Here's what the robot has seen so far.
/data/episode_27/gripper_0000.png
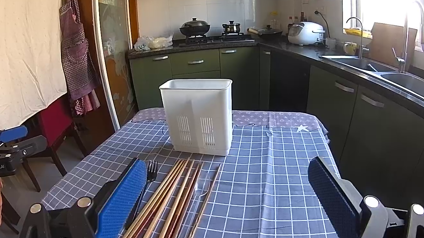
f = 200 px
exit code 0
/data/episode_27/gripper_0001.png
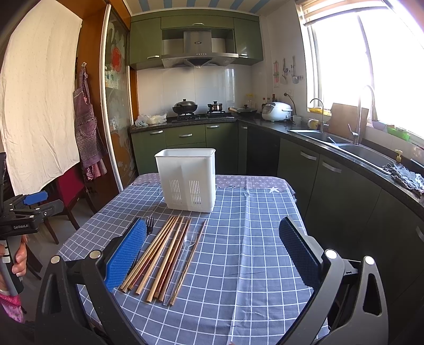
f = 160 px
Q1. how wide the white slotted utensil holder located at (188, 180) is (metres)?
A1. About 0.142 meters, judging by the image.

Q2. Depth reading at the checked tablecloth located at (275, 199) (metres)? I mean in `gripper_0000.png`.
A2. 0.305 meters or so.

